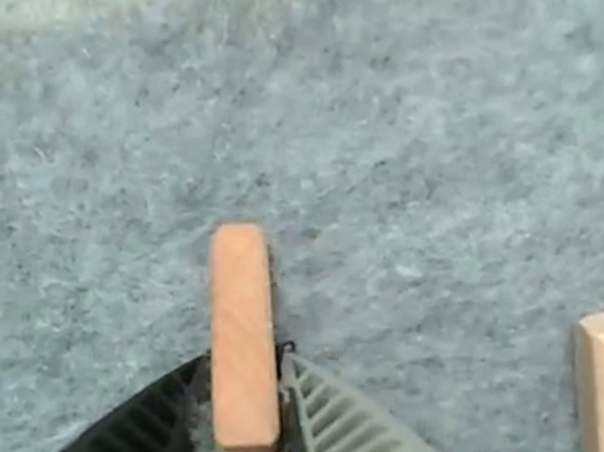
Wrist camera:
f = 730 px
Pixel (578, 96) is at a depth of 11 cm.
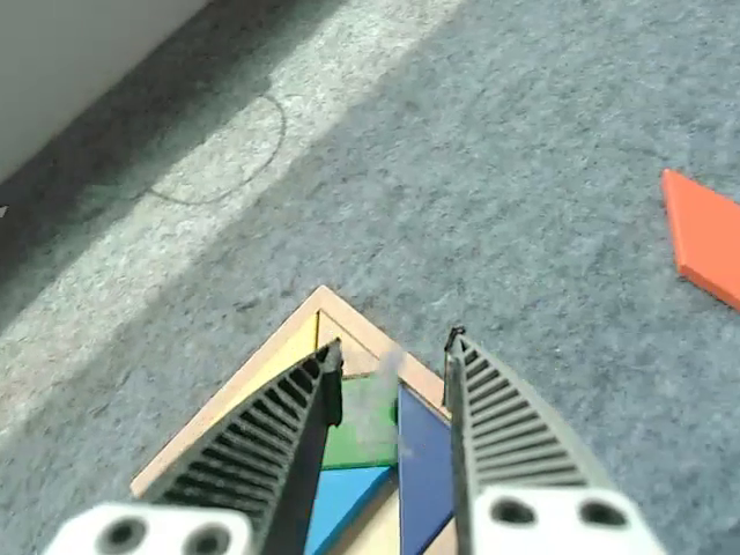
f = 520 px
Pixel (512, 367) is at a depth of 21 cm.
